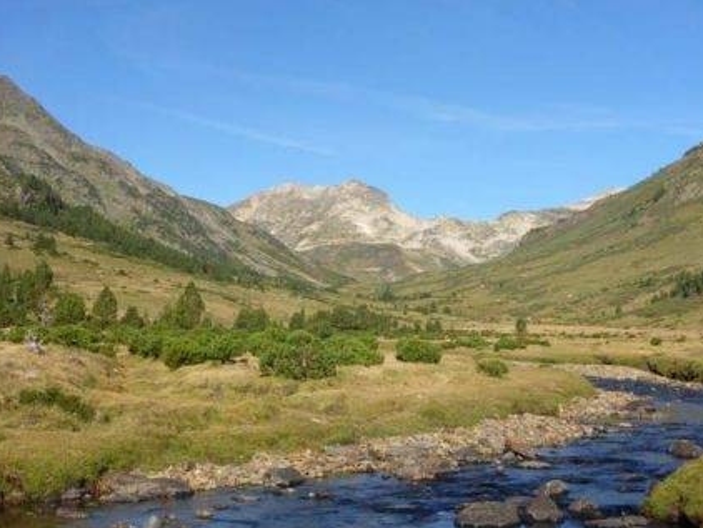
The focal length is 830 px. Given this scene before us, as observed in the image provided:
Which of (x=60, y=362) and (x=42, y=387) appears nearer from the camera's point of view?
(x=42, y=387)

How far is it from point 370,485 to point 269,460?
27.6 ft

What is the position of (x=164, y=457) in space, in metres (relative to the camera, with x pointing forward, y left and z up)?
(56.19, 12.64, -13.11)

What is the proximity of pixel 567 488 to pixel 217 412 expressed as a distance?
93.8 ft

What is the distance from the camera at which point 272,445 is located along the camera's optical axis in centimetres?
6145

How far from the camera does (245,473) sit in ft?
181

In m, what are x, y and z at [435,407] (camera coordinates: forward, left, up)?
(73.95, -7.54, -12.90)

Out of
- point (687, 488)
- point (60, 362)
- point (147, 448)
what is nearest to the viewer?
point (687, 488)

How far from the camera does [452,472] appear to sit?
189 feet

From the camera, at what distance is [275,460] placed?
5857cm

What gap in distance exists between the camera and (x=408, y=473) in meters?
56.2

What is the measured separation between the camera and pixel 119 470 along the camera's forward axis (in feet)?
174

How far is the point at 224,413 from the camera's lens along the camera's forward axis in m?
66.4

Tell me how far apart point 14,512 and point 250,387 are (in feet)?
109

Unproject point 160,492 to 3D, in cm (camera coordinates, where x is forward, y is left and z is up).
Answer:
(5043, 1154, -1388)

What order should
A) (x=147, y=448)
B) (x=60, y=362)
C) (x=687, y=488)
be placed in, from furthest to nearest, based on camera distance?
(x=60, y=362), (x=147, y=448), (x=687, y=488)

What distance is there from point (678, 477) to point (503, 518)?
1022cm

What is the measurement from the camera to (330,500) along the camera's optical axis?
4968cm

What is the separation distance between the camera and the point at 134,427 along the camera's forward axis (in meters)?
59.8

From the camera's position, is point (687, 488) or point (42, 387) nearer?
point (687, 488)

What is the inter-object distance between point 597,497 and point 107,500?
28963 mm

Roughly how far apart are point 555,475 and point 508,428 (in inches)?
645

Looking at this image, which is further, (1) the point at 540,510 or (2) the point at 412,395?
(2) the point at 412,395
